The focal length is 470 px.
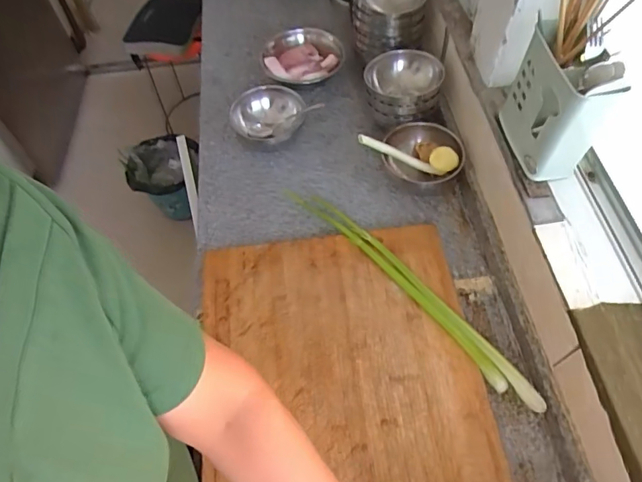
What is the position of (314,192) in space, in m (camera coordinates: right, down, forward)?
(-0.013, -0.091, 0.878)

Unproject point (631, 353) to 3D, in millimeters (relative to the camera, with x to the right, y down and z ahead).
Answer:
(354, 129, 537)

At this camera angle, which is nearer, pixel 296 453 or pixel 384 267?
pixel 296 453

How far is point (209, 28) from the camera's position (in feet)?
3.99

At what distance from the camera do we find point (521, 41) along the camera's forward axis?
0.71 m

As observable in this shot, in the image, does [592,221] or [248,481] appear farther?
[592,221]

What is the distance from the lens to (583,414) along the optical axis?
598 mm

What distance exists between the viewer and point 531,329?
67.7cm

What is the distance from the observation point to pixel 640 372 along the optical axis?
52.6 cm

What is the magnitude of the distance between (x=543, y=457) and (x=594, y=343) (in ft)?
0.63

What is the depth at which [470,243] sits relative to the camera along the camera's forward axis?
0.79 meters

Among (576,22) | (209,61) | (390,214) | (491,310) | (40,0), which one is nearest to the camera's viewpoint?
(576,22)

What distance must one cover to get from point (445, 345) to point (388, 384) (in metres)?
0.10

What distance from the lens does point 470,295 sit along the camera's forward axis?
0.76 m

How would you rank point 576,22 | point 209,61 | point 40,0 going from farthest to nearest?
point 40,0, point 209,61, point 576,22

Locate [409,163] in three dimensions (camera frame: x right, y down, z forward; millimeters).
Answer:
(160, -140, 850)

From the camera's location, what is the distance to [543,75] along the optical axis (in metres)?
0.61

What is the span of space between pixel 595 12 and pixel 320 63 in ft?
1.87

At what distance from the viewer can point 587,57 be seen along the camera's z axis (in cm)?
60.3

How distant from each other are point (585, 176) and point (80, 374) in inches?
26.34

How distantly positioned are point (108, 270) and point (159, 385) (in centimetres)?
9.1

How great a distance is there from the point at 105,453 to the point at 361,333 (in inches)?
18.45

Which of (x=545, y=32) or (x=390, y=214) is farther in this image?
(x=390, y=214)
